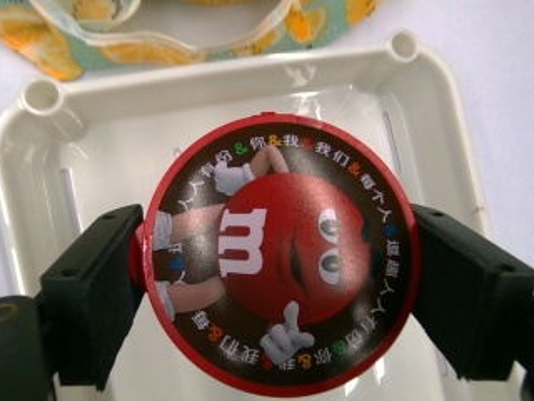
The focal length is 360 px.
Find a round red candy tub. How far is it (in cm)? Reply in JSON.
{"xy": [277, 254], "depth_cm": 8.2}
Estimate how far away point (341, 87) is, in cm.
20.6
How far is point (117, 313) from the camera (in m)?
0.08
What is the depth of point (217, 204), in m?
0.08
